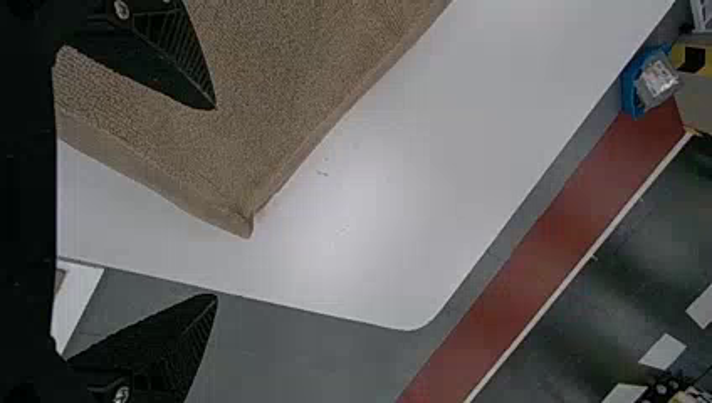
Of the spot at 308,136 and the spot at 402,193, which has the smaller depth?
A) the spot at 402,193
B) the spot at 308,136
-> B) the spot at 308,136
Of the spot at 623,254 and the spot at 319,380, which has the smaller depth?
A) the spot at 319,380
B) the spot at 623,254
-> A) the spot at 319,380
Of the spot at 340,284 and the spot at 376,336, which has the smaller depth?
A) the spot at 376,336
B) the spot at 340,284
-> B) the spot at 340,284
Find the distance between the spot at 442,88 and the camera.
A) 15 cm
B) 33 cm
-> B) 33 cm
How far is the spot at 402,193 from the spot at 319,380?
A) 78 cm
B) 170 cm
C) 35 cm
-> B) 170 cm
